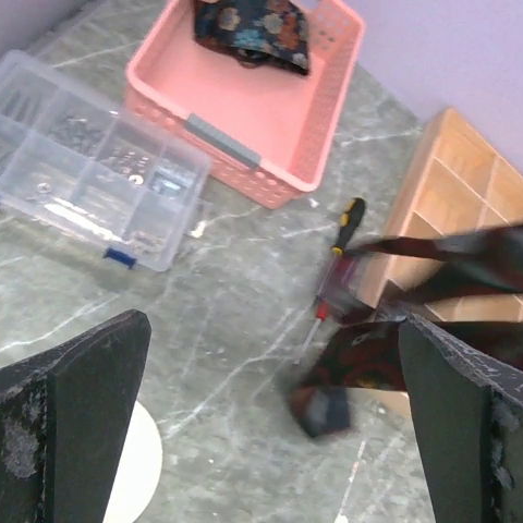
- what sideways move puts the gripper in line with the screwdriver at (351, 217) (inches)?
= right by 3.0
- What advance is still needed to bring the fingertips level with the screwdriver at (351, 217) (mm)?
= 332
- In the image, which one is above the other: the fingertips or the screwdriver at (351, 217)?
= the screwdriver at (351, 217)
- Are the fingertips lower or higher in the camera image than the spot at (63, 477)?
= higher
